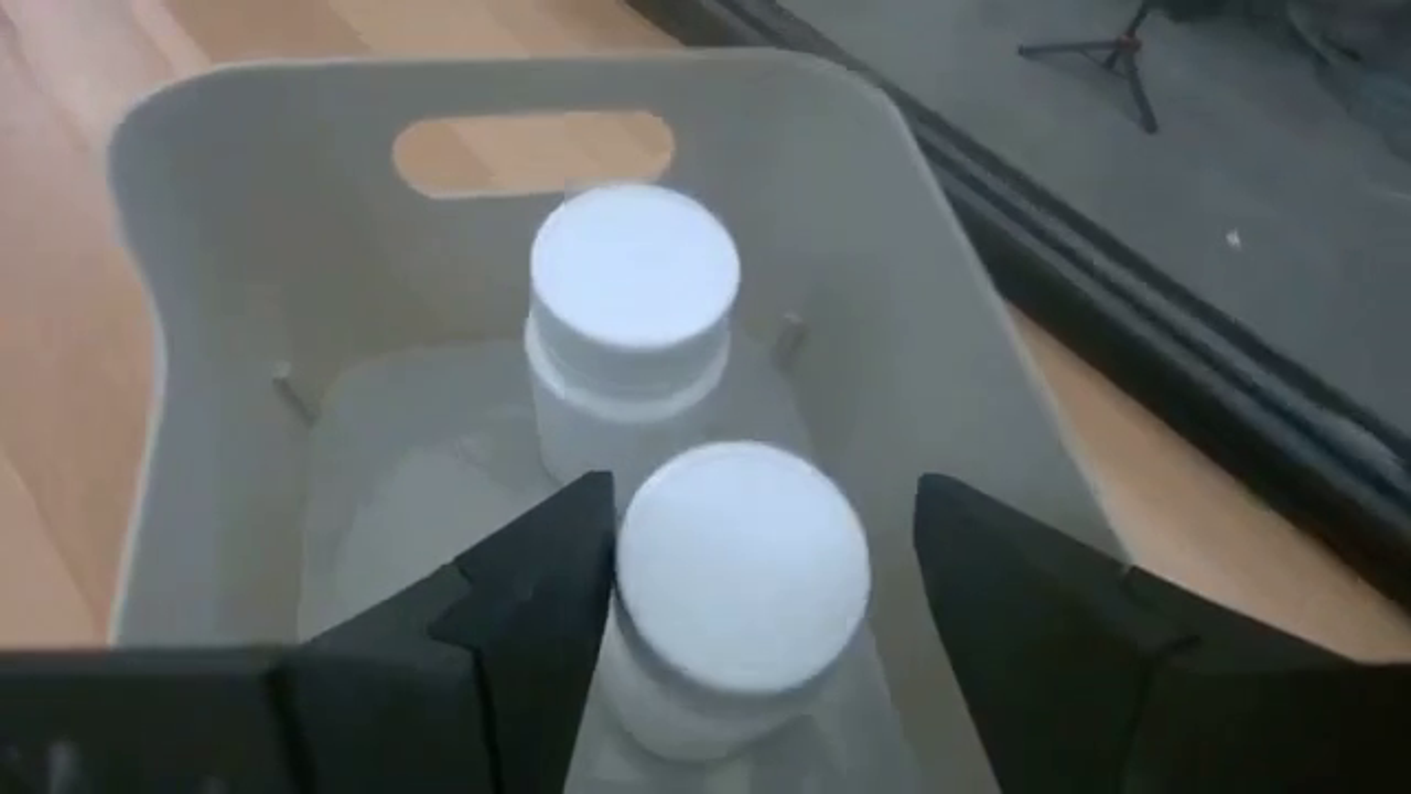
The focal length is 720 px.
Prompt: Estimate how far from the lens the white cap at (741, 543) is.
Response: Roughly 9.9 cm.

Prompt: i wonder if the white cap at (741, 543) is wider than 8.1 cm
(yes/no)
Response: no

